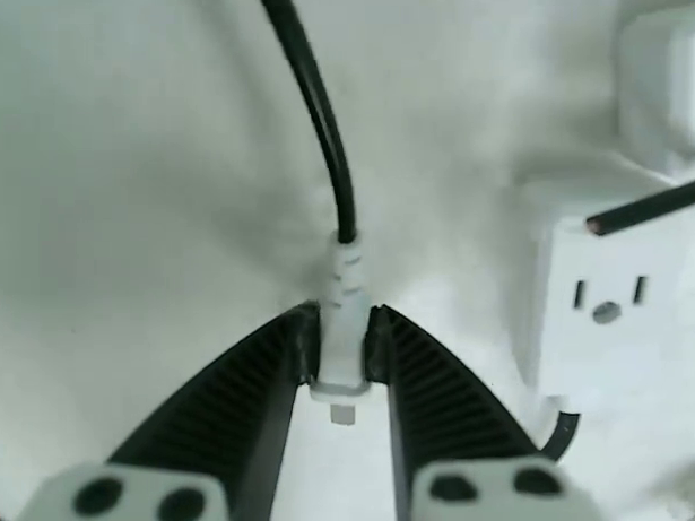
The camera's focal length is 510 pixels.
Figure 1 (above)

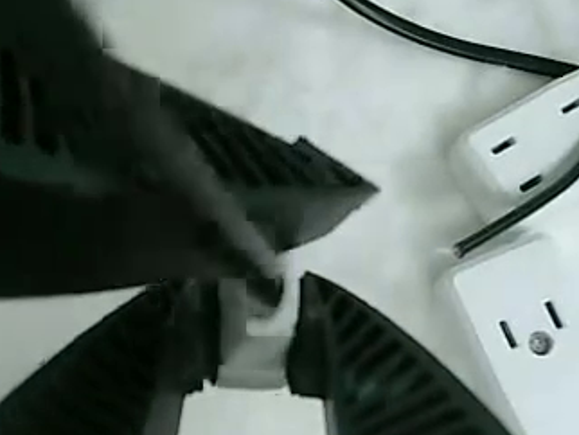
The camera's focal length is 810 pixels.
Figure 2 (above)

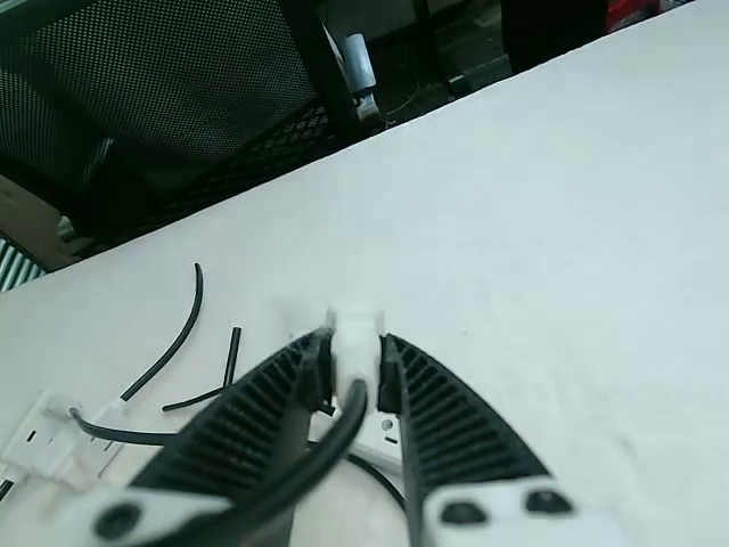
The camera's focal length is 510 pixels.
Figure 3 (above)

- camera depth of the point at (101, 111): 619 mm
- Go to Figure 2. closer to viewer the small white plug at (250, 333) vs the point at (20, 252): the point at (20, 252)
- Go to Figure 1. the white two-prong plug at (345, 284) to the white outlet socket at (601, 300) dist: 53 mm
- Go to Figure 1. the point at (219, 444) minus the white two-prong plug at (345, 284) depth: -25 mm
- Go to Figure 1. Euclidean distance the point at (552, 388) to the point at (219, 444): 72 mm
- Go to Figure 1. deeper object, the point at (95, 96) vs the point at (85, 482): the point at (95, 96)
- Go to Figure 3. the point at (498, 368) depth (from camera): 266 mm
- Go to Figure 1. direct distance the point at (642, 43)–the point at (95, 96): 105 mm
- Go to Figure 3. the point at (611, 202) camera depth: 310 mm
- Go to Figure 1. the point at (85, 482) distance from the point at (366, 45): 89 mm
